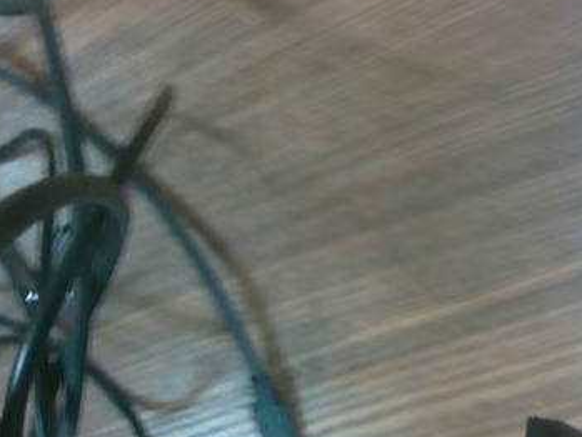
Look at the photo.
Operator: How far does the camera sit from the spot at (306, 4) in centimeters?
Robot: 15.3 centimetres
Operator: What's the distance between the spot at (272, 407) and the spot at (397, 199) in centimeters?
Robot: 7.9 centimetres
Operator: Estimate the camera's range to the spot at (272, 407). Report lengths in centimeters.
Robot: 17.6 centimetres
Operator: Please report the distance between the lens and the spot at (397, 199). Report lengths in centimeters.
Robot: 16.0 centimetres
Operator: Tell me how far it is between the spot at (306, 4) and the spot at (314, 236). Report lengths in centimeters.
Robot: 6.6 centimetres
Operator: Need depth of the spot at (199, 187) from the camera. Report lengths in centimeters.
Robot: 16.9 centimetres
